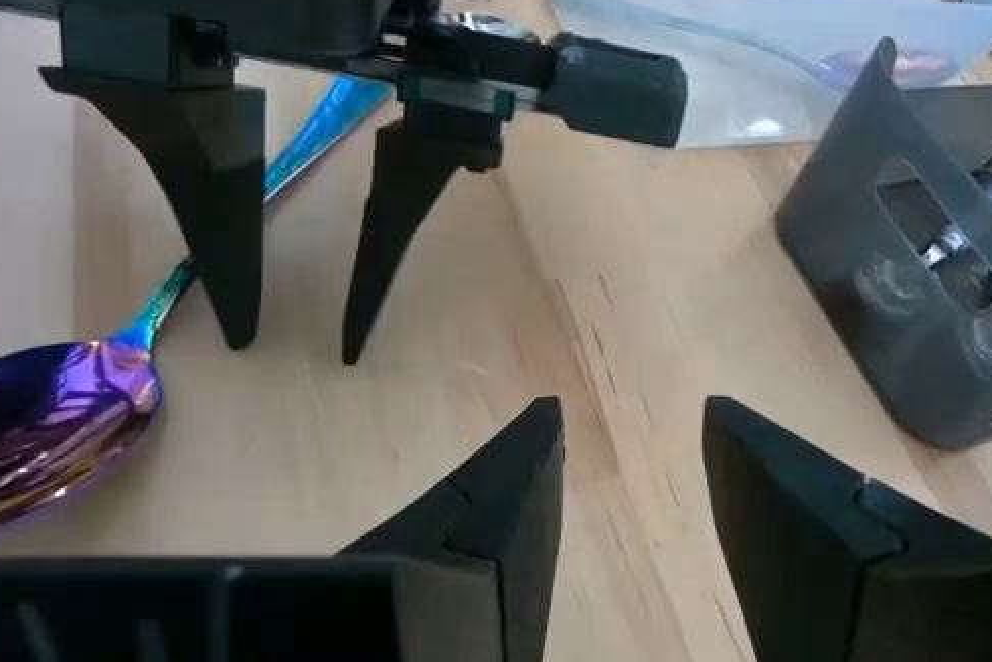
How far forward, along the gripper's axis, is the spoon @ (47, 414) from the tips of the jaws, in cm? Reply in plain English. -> Measured along the approach axis, the fingertips are short of the spoon @ (47, 414) by 3.7 centimeters.
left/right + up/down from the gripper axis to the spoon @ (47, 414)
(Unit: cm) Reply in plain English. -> In the gripper's own frame, pointing the fingers straight at the spoon @ (47, 414) calls for a shift of 13.5 centimeters to the left and 2.1 centimeters down.
